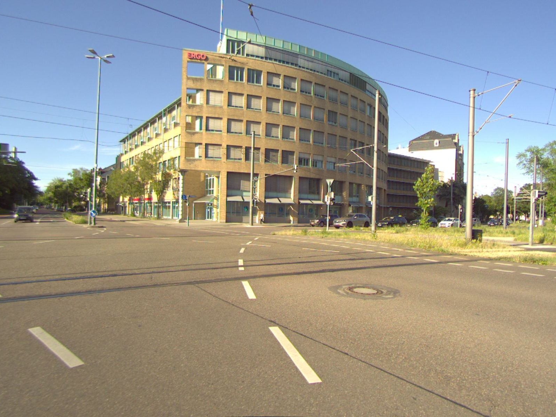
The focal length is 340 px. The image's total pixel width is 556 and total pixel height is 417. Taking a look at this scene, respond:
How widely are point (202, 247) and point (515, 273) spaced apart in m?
9.34

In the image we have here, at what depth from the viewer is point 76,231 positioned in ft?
62.7

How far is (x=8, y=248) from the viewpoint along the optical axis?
34.1 feet

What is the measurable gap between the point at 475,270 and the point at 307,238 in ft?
30.1

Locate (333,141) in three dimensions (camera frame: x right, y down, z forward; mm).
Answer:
(8921, -10465, 55812)

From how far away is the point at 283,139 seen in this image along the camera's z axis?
50.1 m

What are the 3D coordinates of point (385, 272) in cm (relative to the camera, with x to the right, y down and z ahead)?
(262, 150, 840)

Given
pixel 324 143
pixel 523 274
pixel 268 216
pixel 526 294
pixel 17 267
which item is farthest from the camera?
pixel 324 143

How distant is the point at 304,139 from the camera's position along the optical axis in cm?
5220

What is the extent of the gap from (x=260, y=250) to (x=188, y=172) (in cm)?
4681

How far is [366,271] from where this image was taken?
8673mm

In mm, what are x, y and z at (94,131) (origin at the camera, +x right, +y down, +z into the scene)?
(-16128, -6494, 29565)

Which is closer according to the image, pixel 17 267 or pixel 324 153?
pixel 17 267

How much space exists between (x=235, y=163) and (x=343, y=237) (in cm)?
3113

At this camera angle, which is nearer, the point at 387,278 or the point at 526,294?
the point at 526,294

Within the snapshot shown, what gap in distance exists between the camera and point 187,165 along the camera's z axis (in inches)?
1792

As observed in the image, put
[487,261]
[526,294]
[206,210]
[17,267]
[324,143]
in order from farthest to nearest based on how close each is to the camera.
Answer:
[206,210], [324,143], [487,261], [17,267], [526,294]

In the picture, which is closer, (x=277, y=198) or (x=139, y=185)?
(x=277, y=198)

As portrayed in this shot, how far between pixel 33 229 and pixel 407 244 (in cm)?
2120

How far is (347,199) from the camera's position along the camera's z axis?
192 feet

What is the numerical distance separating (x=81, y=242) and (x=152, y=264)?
21.2 feet

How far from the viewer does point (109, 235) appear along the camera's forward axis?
17893mm

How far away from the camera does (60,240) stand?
45.0ft
